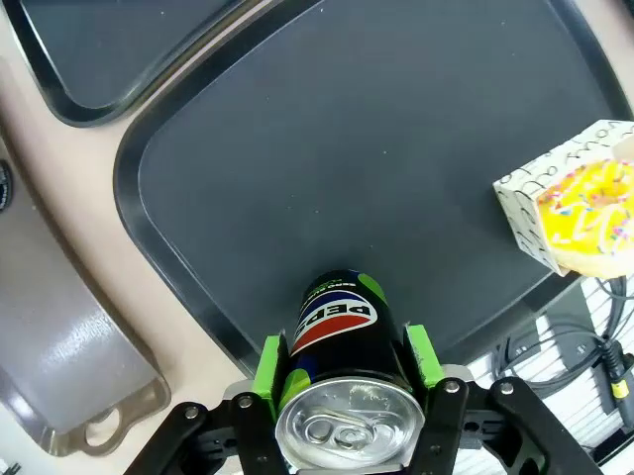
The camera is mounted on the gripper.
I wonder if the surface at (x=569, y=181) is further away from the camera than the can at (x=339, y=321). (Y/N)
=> Y
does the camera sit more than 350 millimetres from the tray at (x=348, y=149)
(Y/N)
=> N
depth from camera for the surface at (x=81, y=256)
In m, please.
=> 0.242
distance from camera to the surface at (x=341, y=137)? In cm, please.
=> 20.8
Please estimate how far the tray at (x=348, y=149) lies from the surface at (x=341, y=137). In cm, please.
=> 0.9
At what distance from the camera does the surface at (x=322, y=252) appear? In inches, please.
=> 8.9
